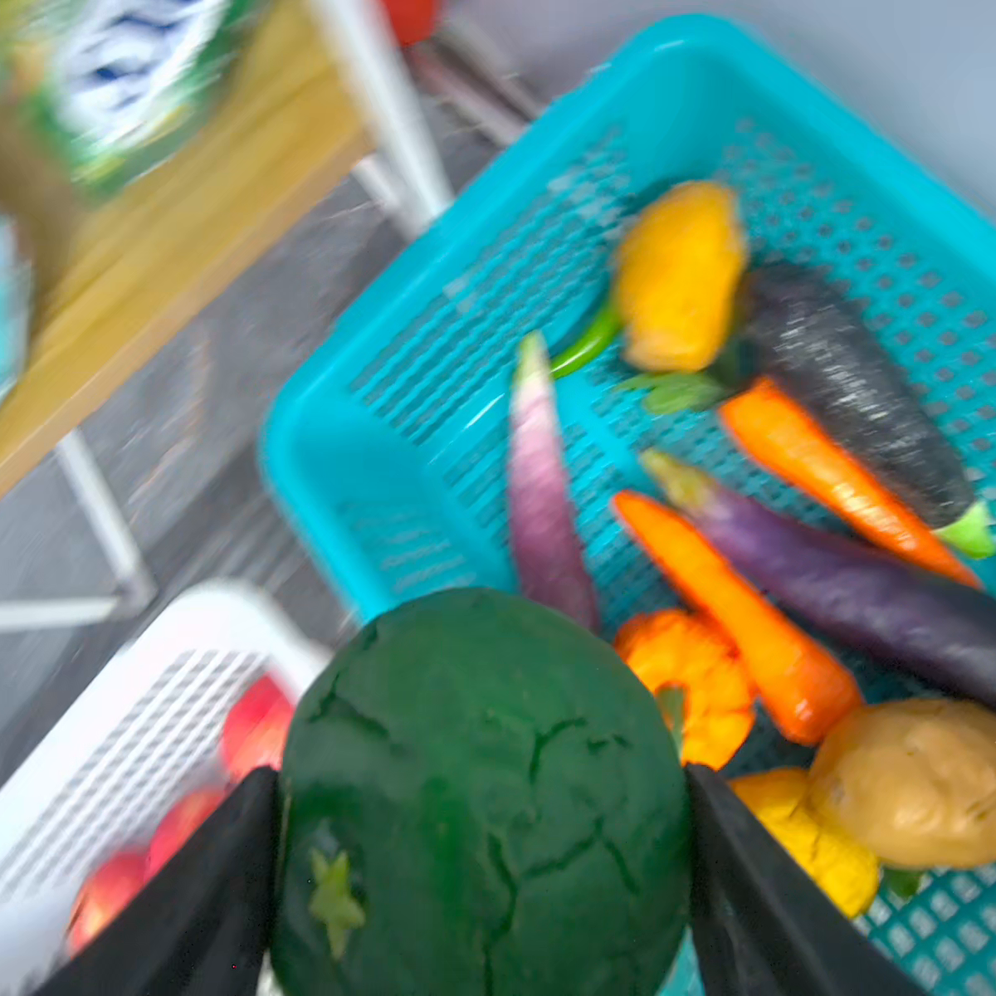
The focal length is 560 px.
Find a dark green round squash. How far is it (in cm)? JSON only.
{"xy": [488, 827], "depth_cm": 7.0}
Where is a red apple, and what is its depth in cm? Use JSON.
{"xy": [261, 714], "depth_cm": 28.2}
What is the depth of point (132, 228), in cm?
20.9
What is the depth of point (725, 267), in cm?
25.6
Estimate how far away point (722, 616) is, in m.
0.264
